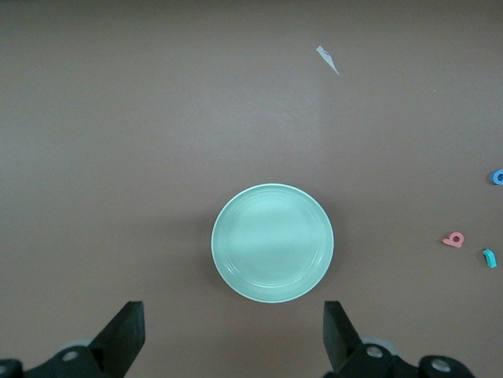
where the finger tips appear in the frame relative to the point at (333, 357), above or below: above
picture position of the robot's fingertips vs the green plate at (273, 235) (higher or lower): lower
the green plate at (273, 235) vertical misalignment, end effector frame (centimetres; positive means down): 4.0
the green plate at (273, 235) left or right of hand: right
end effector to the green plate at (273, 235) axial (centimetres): 34.1
